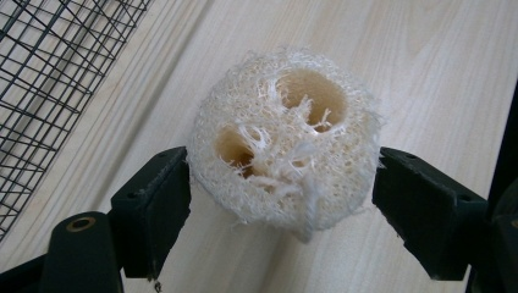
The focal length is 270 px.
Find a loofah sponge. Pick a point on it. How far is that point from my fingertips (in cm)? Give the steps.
Where the fingertips would meet: at (281, 164), depth ~ 11.4 cm
Loofah sponge: at (282, 148), depth ~ 8.1 cm
Forward = object depth - fingertip depth = 8.1 - 11.4 = -3.3 cm
Right of the fingertips ~ -0.2 cm
Down from the fingertips ~ -0.7 cm
Total distance = sqrt(forward**2 + right**2 + down**2) = sqrt((-3.3)**2 + (-0.2)**2 + (-0.7)**2) = 3.4 cm
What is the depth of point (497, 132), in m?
0.17
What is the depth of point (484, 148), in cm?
16.4
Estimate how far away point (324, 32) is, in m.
0.18
